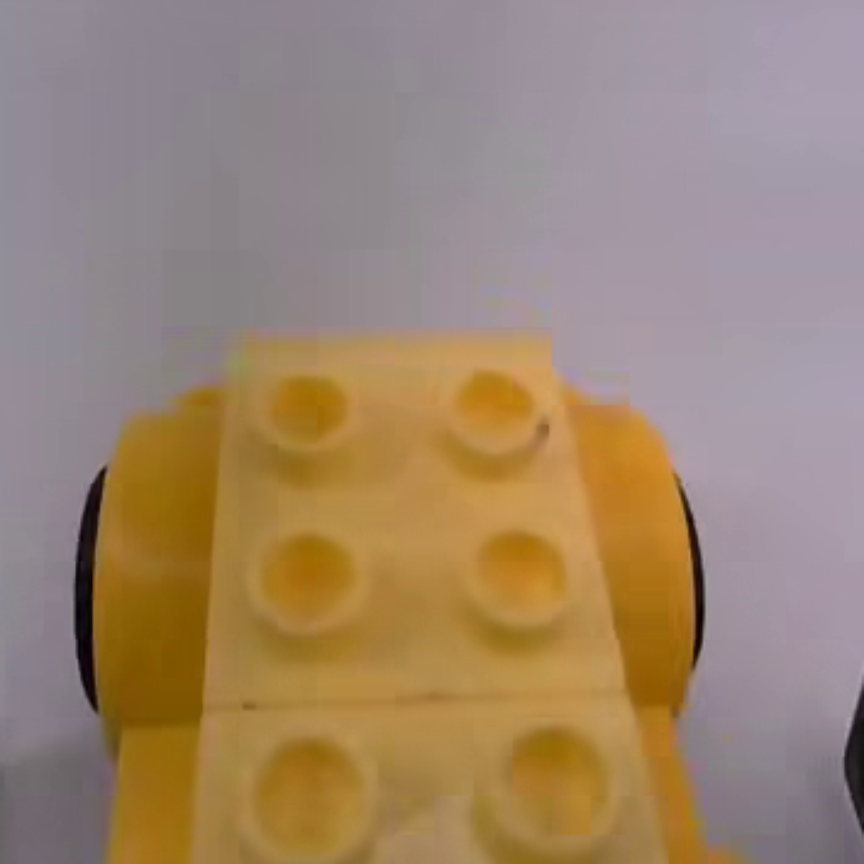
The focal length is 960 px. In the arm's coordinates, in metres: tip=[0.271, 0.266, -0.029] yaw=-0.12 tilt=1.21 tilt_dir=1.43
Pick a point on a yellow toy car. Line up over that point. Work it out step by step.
Yellow toy car: at (411, 635)
Going straight down, the gripper lands at: (405, 728)
Offset right in the picture ~ 0.000 m
Offset up in the picture ~ -0.005 m (measured parallel to the ground, though from here the point appears above the landing spot)
Picture right, in the arm's axes = (cos(yaw), sin(yaw)) = (cos(-0.12), sin(-0.12)) = (0.993, -0.120)
Picture up, in the arm's axes = (-sin(yaw), cos(yaw)) = (0.120, 0.993)
Move = offset right * picture right + offset up * picture up = 0.000 * (0.993, -0.120) + (-0.005) * (0.120, 0.993) = (-0.001, -0.005) m
Target = tip + move = (0.271, 0.266) + (-0.001, -0.005) = (0.270, 0.261) m
Length of the move = sqrt((-0.001)**2 + (-0.005)**2) = 0.005 m
Already lined up (within 0.02 m)? 0.005 < 0.02, so yes
